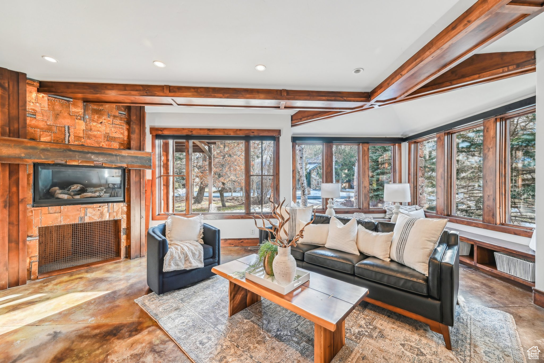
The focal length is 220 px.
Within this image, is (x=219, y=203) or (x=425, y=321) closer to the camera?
(x=425, y=321)

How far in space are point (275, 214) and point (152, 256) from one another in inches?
64.5

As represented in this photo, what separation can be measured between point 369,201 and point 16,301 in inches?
233

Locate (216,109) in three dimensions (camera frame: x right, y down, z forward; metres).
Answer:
(-1.06, -1.36, 4.19)

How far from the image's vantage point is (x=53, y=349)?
1.78 m

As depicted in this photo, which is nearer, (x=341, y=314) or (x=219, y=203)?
(x=341, y=314)

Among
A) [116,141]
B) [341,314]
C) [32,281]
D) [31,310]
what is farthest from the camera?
[116,141]

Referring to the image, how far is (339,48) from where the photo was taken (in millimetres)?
2240

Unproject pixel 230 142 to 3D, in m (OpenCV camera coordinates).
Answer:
(-0.86, -0.82, 4.65)

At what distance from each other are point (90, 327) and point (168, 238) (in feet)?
3.87

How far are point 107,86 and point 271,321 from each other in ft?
11.6

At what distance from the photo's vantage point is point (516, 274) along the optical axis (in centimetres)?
279

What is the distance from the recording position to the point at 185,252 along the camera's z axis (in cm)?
275

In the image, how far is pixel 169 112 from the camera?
4.38 meters

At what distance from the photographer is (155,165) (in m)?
4.50

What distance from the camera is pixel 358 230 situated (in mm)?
2812

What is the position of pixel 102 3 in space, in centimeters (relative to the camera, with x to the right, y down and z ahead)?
(-127, -133, 166)

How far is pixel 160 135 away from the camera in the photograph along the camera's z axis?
446cm

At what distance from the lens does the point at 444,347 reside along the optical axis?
5.79 ft

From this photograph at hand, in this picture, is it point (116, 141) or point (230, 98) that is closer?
point (230, 98)

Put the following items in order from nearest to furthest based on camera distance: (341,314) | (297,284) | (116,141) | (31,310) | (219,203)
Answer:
(341,314) < (297,284) < (31,310) < (116,141) < (219,203)

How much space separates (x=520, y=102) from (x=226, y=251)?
4.98m

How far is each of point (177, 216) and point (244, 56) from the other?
231 centimetres
